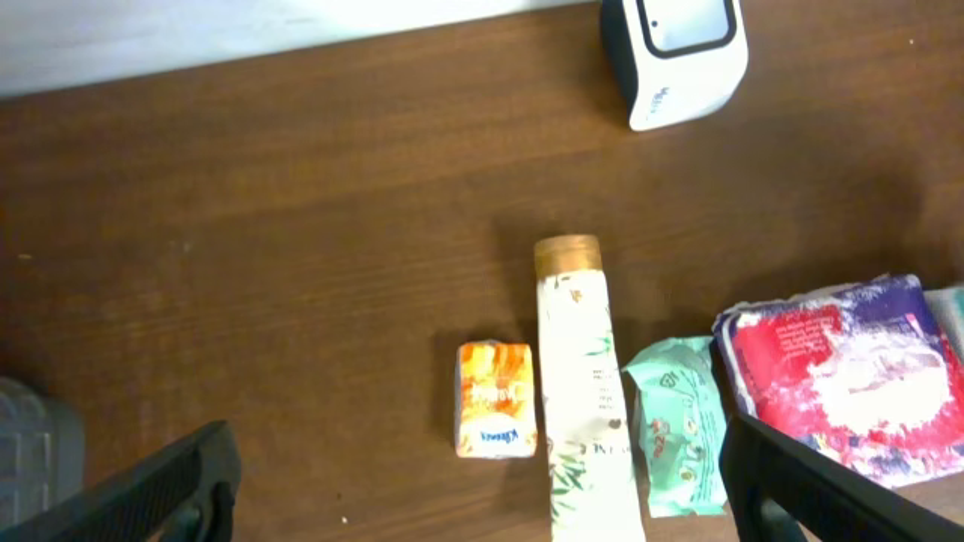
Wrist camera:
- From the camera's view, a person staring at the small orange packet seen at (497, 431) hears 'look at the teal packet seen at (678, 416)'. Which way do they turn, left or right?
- right
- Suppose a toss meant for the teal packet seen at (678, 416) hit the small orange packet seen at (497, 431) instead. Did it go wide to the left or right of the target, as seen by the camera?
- left
